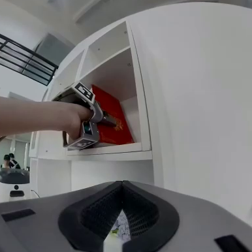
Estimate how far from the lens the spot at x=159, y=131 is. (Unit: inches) Looks like 6.4 inches.
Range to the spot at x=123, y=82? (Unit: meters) Its depth is about 0.414 meters.
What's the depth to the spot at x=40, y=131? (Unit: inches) It's 21.2 inches away.
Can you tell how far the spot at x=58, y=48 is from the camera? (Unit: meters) Around 2.299 meters.
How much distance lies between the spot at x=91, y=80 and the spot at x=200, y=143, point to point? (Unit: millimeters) My estimate is 490 millimeters.
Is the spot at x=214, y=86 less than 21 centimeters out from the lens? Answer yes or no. No
